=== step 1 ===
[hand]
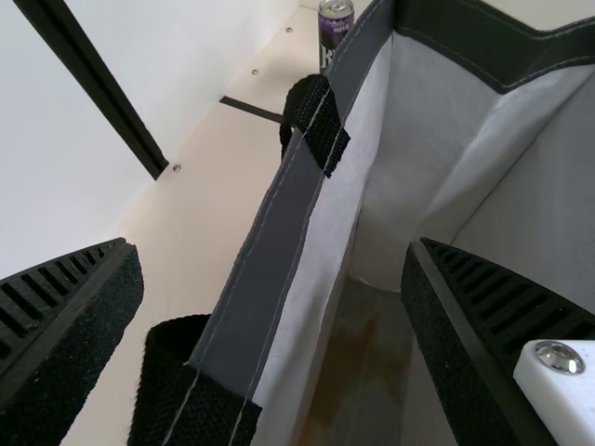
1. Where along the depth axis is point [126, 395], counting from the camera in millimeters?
465 millimetres.
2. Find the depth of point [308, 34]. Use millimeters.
757 millimetres.
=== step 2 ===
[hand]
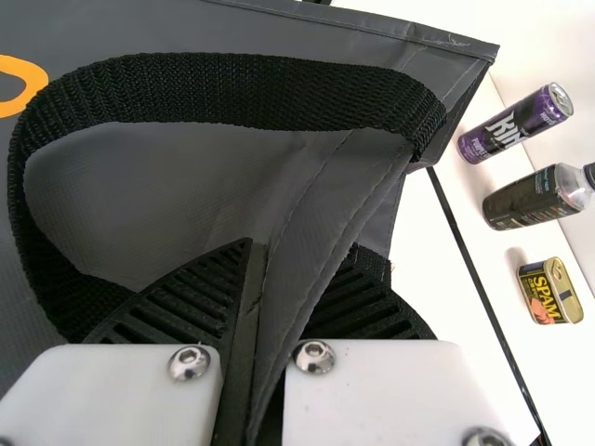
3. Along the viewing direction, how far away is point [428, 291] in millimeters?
479 millimetres.
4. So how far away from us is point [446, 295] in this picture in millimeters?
492 millimetres.
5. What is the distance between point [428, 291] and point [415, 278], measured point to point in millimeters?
27 millimetres.
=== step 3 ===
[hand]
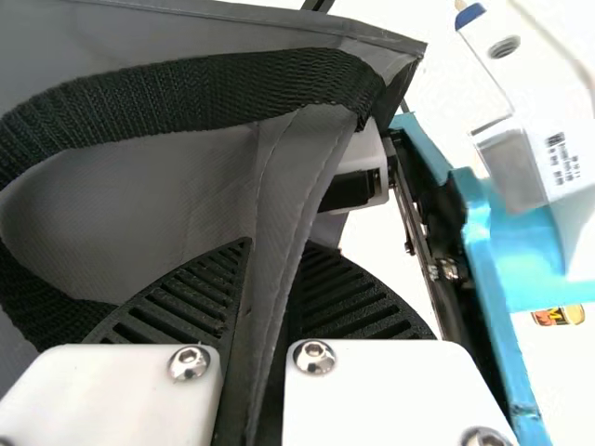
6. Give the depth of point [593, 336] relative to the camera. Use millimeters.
632 millimetres.
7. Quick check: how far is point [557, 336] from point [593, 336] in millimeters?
113 millimetres.
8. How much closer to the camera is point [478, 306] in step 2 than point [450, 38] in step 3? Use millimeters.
84 millimetres.
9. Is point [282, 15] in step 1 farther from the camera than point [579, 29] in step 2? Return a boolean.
True
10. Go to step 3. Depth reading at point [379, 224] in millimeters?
474 millimetres.
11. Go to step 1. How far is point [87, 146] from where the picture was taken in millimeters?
476 millimetres.
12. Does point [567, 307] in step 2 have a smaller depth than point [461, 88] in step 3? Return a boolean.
True
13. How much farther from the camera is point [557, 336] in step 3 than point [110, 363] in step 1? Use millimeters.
97 millimetres.
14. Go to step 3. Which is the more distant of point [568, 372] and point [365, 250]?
Point [568, 372].
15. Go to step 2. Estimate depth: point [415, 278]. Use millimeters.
474 millimetres.
